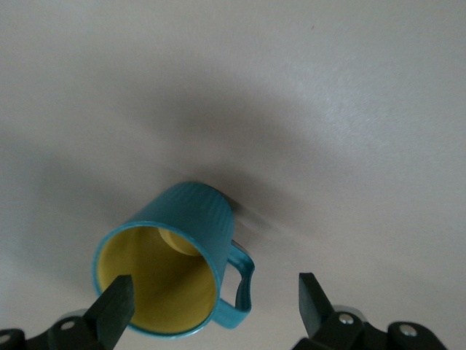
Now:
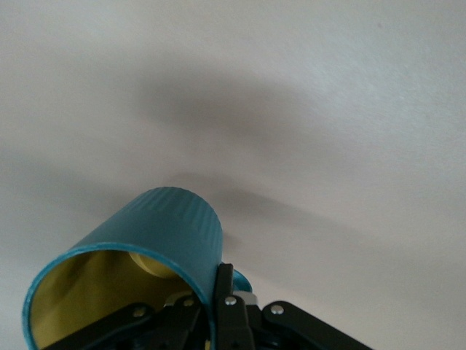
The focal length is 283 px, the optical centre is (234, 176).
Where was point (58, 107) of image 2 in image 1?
out of view
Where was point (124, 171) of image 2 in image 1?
[56, 136]
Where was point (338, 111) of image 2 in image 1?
[269, 102]
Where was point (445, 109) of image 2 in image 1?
[368, 113]
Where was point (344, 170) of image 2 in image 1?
[270, 161]
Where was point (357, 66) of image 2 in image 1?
[291, 60]
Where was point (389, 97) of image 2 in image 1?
[318, 95]
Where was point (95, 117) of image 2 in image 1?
[30, 76]
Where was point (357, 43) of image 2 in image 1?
[292, 37]
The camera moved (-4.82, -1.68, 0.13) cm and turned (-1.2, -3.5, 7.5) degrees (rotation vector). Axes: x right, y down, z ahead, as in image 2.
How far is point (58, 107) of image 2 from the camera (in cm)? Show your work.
In image 1: out of view, so can't triangulate
Depth by eye ≈ 25.9 cm
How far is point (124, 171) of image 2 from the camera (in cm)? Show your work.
In image 1: (56, 136)
Lens distortion: small
Without the rotation = (56, 136) rotated by (1.2, 3.5, -7.5) degrees = (75, 153)
Shift in x = 75 − 124 = -49 px
Pixels from centre = 75 − 234 = -159 px
Depth = (focal length × move right − pixels from centre × move ahead) ÷ shift = (283 × (-4.82) − (-159) × 0.13) ÷ (-49) = (-1364.06 − (-20.67)) ÷ (-49) = -1343.39 ÷ (-49) = 27.4 cm
